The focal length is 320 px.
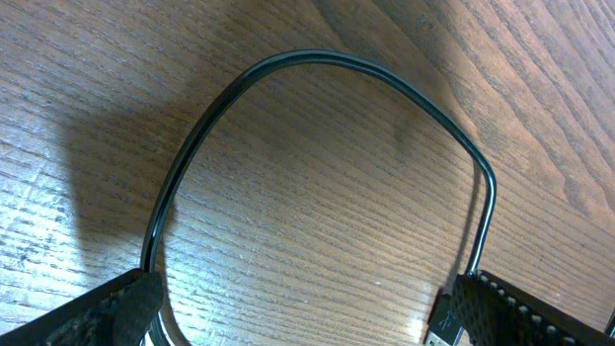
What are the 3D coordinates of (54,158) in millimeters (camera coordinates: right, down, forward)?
(-77, -4, 96)

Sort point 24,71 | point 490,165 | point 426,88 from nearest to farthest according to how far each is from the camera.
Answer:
point 24,71, point 426,88, point 490,165

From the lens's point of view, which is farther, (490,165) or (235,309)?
(490,165)

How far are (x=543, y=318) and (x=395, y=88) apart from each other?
0.094 metres

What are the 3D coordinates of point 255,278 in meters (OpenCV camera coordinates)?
(-0.021, 0.042, 0.129)

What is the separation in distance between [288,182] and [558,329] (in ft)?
0.292

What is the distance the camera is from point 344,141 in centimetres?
13.0

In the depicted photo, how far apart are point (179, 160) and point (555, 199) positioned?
0.206 meters

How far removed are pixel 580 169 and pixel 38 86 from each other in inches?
10.25

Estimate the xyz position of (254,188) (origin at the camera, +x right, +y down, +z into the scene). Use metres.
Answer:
(-0.020, 0.006, 0.121)

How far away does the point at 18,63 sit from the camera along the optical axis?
89 millimetres

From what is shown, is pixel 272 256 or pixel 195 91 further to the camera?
pixel 272 256

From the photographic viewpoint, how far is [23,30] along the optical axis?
0.088 m

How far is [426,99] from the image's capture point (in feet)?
0.455

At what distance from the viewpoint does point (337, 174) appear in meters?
0.132

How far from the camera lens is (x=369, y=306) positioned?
0.153 metres

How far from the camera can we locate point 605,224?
211 mm

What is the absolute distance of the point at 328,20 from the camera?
0.117 meters

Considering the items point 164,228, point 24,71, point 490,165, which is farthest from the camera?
point 490,165

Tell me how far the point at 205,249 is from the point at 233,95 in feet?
0.188

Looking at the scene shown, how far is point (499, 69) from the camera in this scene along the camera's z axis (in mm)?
151

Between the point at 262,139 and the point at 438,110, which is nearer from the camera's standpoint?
the point at 262,139

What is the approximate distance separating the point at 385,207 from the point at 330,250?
0.104 feet
